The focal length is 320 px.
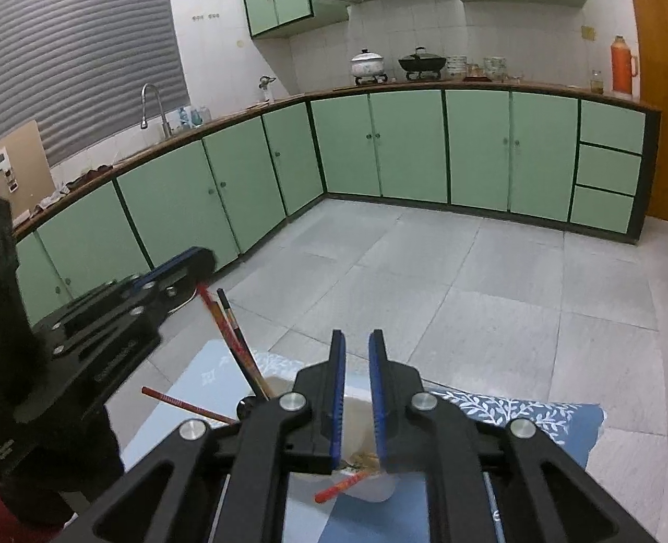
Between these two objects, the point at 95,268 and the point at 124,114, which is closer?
the point at 95,268

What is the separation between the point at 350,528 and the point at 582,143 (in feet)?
5.668

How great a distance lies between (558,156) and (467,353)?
43.98 inches

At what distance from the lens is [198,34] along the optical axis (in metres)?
1.630

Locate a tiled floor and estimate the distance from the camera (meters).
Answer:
(484, 276), 1.300 meters

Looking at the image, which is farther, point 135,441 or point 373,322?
point 373,322

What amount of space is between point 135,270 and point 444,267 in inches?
56.99

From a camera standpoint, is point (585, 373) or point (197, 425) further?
point (585, 373)

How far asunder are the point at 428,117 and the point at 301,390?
1799mm

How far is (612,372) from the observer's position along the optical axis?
73.4 cm

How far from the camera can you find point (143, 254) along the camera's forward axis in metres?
1.320

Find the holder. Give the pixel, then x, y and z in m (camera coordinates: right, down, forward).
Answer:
(368, 486), at (0.028, 0.193, 0.239)

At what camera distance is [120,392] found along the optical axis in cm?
109.9

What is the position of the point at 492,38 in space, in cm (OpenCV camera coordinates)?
(98.2, -148.3, 144.5)

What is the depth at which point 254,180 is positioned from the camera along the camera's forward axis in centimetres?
175.0

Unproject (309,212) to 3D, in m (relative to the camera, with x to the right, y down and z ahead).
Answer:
(-0.171, -0.412, 2.210)

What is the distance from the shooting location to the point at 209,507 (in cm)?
5.6

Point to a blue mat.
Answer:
[525, 409]

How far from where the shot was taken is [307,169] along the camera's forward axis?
6.947 feet

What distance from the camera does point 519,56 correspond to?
1.413m
